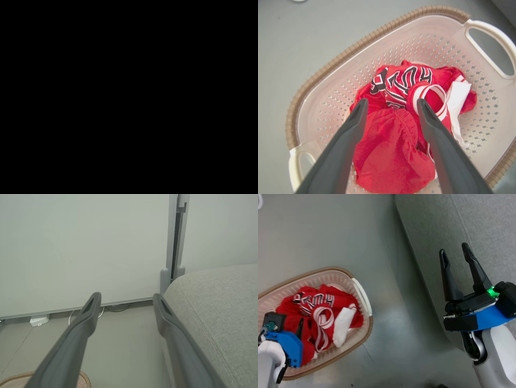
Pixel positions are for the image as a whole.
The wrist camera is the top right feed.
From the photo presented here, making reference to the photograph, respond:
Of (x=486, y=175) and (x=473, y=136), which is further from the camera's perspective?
(x=473, y=136)

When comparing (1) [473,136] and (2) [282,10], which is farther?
(2) [282,10]

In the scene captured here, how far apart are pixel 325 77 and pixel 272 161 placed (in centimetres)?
26.9

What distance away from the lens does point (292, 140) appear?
0.516 ft

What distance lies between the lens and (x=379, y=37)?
0.598 feet

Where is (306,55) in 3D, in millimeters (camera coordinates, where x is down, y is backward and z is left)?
(-102, -333, 198)

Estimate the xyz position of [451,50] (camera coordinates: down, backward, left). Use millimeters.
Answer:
(-83, -224, -116)

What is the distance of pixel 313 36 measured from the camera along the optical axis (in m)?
0.34

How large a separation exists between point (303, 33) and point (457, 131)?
0.42 meters

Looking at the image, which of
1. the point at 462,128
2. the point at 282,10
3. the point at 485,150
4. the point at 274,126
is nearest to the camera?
the point at 485,150

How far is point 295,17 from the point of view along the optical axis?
0.35 meters

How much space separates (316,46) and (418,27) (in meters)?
0.26

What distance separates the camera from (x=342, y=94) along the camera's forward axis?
0.23 m

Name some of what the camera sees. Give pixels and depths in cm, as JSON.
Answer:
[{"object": "jersey", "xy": [400, 81], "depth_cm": 20.5}, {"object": "shorts", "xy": [389, 150], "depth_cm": 17.2}]

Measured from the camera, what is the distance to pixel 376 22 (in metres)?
0.34

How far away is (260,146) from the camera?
0.990 ft

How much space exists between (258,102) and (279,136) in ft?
0.32

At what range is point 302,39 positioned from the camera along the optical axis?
0.34 metres
